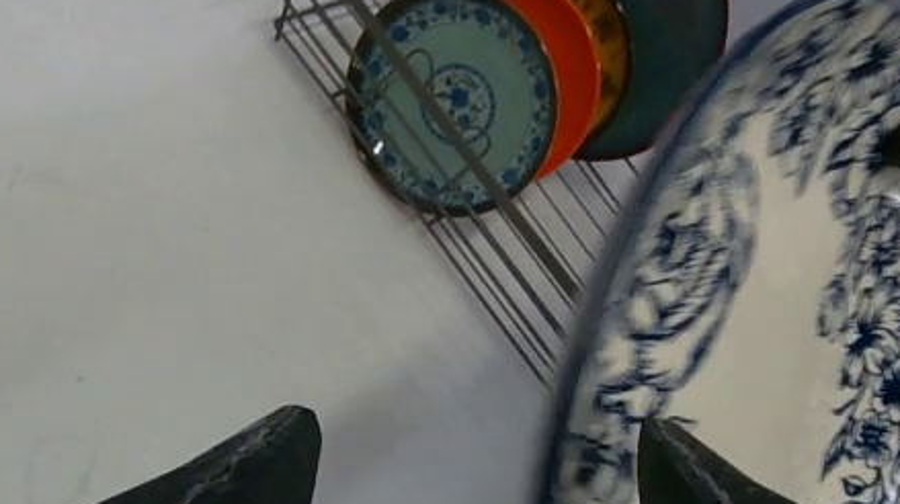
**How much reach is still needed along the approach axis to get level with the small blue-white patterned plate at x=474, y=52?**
Around 39.7 centimetres forward.

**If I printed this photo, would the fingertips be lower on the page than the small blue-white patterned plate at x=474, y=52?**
Yes.

